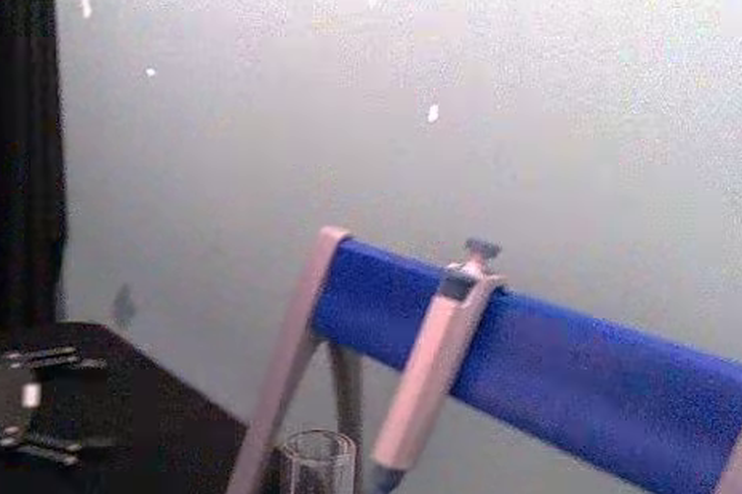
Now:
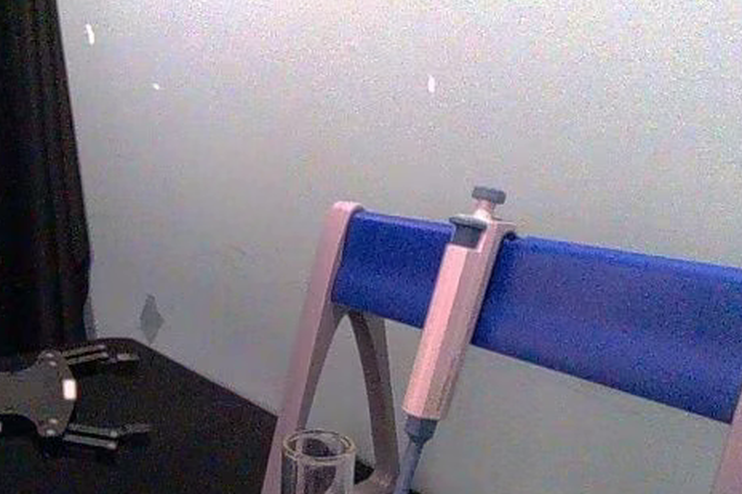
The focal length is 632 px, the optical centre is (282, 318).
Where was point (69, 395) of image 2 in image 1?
[30, 402]
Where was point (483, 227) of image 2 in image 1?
[474, 282]
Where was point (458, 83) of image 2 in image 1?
[461, 116]
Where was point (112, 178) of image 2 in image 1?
[97, 160]
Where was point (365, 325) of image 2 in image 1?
[342, 356]
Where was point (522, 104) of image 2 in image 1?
[524, 146]
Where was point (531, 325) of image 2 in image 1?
[513, 385]
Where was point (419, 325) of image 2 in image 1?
[398, 368]
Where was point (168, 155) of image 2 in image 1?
[157, 146]
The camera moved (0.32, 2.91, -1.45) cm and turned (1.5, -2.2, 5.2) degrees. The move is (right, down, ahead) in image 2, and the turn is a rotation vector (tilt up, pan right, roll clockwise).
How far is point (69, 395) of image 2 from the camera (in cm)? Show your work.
Same point in image 1: (30, 402)
Lens distortion: small
Corrected for the turn = (30, 402) rotated by (-1.5, 2.2, -5.2) degrees = (66, 439)
Shift in y = 439 - 395 = 44 px
Pixels from centre = 439 - 318 = 121 px
Depth = (focal length * move down - pixels from centre * move ahead) / shift = (632 * 2.91 - 121 * (-1.45)) / 44 = (1839.12 - (-175.45)) / 44 = 2014.57 / 44 = 45.8 cm
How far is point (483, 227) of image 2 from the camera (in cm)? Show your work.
Same point in image 1: (474, 282)
Lens distortion: small
Corrected for the turn = (474, 282) rotated by (-1.5, 2.2, -5.2) degrees = (497, 280)
Shift in y = 280 - 227 = 53 px
Pixels from centre = 280 - 318 = -38 px
Depth = (focal length * move down - pixels from centre * move ahead) / shift = (632 * 2.91 - (-38) * (-1.45)) / 53 = (1839.12 - 55.1) / 53 = 1784.02 / 53 = 33.7 cm
